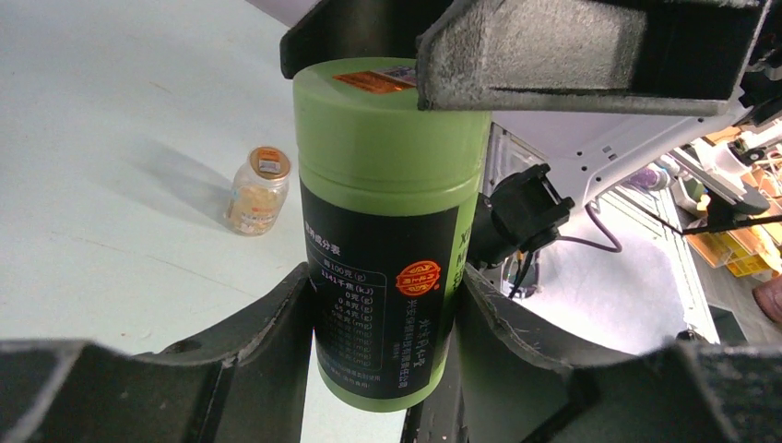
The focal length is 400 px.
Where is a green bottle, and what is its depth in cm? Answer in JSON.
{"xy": [386, 212], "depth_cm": 9.0}
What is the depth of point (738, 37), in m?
0.088
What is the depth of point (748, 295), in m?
2.871
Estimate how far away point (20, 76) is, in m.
0.385
